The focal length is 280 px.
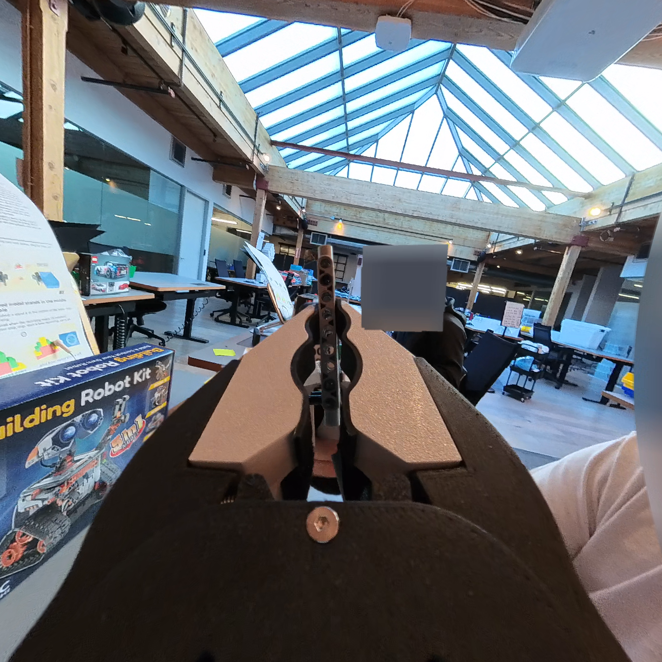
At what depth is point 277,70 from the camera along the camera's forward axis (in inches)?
188.64

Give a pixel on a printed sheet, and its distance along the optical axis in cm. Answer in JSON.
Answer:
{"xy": [32, 304], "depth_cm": 39.6}

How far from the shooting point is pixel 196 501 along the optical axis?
5.7 centimetres

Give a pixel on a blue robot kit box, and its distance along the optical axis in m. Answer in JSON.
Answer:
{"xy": [82, 429], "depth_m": 0.328}

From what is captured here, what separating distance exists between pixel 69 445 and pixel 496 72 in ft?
21.197

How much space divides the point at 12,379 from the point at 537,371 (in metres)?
4.479

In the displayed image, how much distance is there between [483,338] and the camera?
1.512 m

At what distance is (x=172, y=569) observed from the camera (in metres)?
0.045

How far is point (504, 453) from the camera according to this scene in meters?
0.066

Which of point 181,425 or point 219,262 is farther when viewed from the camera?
point 219,262

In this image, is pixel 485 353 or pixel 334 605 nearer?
pixel 334 605

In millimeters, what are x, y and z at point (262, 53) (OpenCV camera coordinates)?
(-1098, -4473, 4479)

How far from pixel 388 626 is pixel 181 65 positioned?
513.3 centimetres

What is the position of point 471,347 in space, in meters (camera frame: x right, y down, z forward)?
(2.090, 0.238, 4.121)

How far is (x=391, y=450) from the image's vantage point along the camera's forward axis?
0.217ft

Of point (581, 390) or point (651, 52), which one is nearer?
point (651, 52)

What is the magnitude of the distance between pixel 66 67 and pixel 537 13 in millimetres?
5000

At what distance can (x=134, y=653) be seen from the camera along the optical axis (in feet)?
0.123

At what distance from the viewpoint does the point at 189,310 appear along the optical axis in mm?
3351
